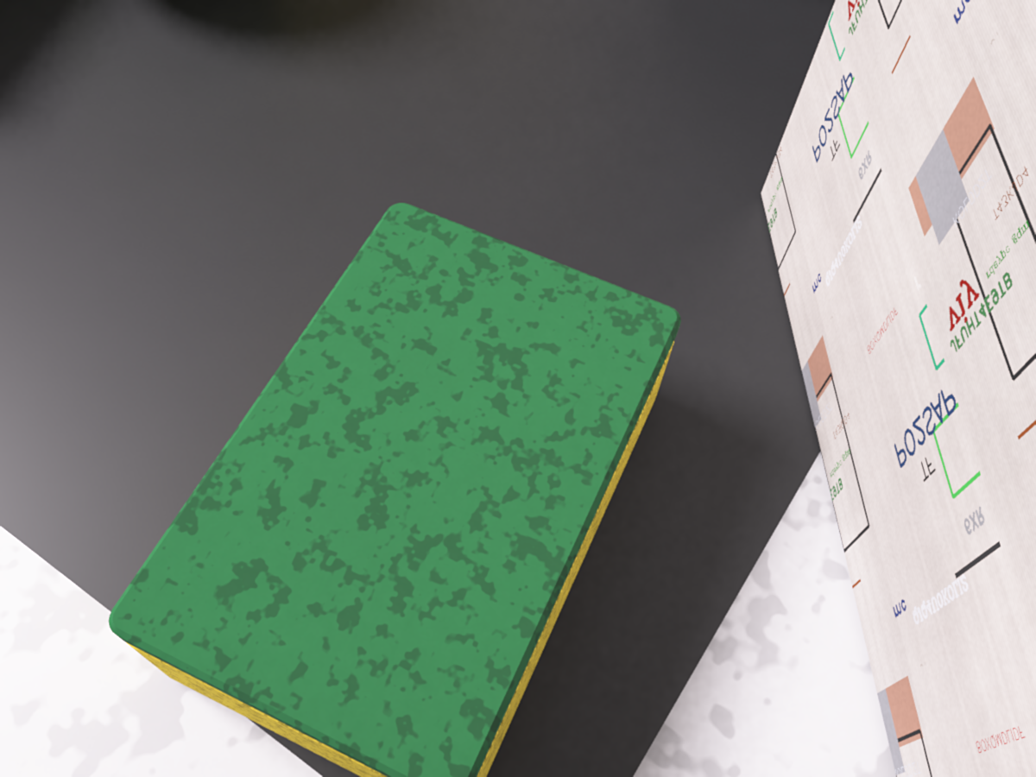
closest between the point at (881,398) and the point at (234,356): The point at (881,398)
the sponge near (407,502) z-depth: 7 inches
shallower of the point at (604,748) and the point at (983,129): The point at (983,129)
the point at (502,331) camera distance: 7 inches
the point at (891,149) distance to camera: 7 inches
